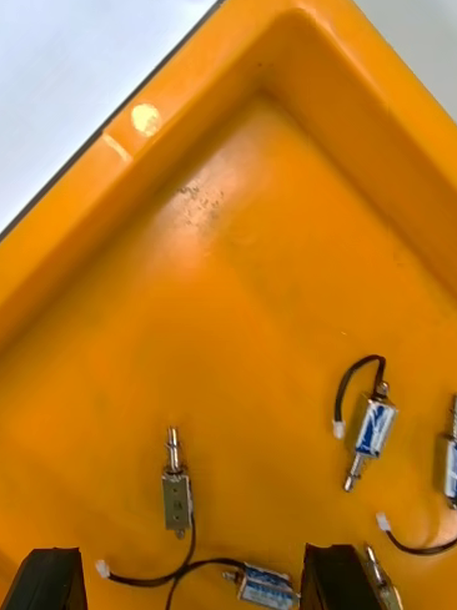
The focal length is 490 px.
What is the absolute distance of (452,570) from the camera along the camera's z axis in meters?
0.273

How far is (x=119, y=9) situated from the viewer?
0.233 metres

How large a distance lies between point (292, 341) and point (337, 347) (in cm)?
2.4

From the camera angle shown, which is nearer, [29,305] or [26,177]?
[29,305]

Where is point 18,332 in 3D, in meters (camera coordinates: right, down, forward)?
(-0.103, 0.013, 0.233)

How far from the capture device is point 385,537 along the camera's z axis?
26.7 centimetres

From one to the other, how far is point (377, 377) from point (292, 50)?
0.514 ft

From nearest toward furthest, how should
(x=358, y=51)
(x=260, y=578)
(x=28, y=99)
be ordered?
1. (x=358, y=51)
2. (x=28, y=99)
3. (x=260, y=578)

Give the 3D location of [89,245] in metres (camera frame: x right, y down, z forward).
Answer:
(-0.062, -0.026, 0.216)

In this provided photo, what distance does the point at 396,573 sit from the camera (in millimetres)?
270

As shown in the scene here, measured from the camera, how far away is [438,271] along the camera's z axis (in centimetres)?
25.4

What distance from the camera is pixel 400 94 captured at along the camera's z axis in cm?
18.2

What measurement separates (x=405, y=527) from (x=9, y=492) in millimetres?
215

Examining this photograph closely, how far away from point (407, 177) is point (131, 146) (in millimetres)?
113

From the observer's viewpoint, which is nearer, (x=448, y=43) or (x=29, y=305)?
(x=29, y=305)

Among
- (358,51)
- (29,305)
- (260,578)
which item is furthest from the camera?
(260,578)

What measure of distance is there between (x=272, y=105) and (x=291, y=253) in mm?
72

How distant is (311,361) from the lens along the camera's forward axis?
0.256 m

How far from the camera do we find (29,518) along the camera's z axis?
25.0 cm

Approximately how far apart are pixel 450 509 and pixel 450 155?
191 mm

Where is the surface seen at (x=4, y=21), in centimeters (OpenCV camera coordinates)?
(-10.5, -13.3, 22.8)

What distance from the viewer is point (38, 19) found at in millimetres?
229

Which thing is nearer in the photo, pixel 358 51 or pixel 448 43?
pixel 358 51
